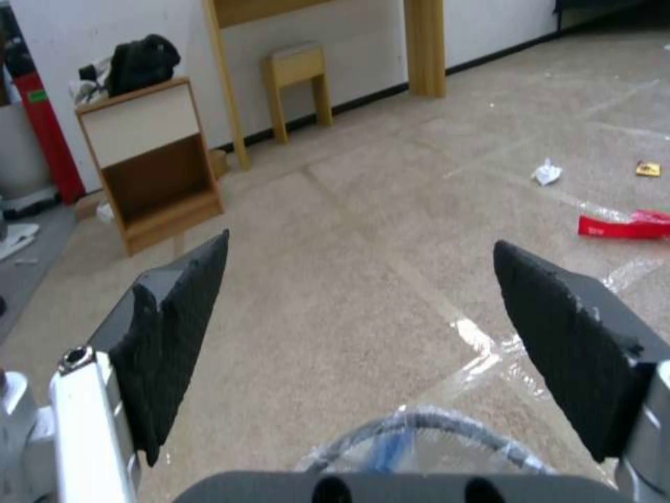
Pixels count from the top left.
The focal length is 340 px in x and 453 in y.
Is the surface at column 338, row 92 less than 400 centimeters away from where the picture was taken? yep
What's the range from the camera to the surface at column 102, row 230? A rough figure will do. approximately 163 centimeters
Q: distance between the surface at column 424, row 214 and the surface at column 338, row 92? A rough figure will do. approximately 156 centimeters
